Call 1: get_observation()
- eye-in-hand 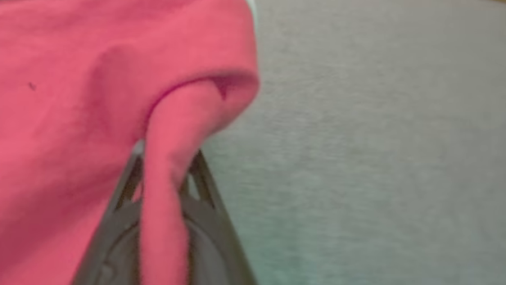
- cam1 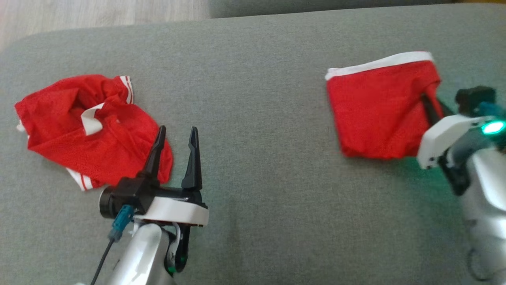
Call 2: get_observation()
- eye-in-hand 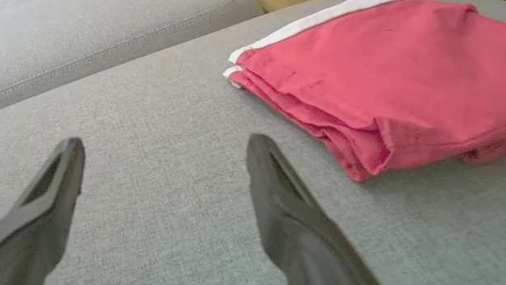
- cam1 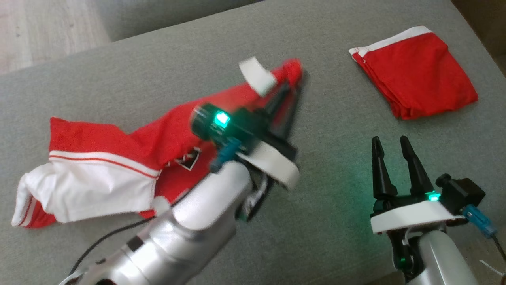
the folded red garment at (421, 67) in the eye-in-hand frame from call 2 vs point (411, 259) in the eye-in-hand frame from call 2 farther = folded red garment at (421, 67) in the eye-in-hand frame from call 2
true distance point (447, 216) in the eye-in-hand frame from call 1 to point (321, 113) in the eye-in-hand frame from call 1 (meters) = 0.065
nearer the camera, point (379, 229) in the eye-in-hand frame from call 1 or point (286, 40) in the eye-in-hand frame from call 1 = point (379, 229) in the eye-in-hand frame from call 1
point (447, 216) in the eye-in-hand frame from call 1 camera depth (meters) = 0.187
